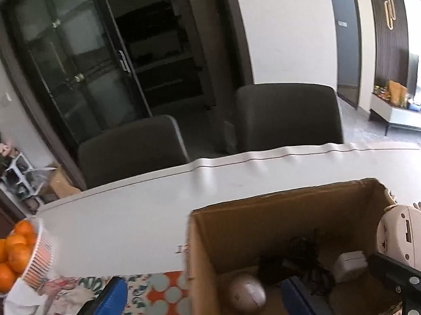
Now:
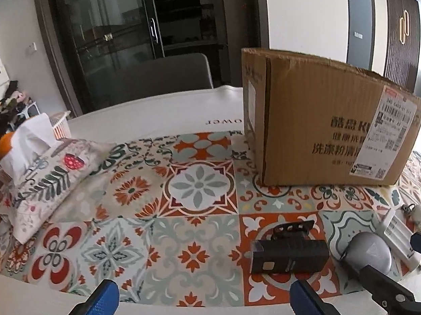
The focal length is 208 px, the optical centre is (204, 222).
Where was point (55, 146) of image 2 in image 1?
[43, 302]
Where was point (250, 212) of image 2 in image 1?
out of view
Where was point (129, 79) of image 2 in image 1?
[97, 155]
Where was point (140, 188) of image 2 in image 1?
out of view
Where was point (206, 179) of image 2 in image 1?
out of view
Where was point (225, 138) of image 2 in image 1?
hidden
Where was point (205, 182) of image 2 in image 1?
out of view
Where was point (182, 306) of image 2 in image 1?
out of view
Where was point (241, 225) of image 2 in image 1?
out of view
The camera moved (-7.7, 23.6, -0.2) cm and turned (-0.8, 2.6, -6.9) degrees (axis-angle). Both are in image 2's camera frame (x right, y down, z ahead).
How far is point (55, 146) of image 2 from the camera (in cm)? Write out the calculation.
In image 1: (43, 302)
Lens distortion: too large to triangulate
Depth ≈ 26.5 cm
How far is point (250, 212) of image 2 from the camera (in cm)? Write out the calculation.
In image 1: out of view, so can't triangulate
Depth ≈ 22.6 cm
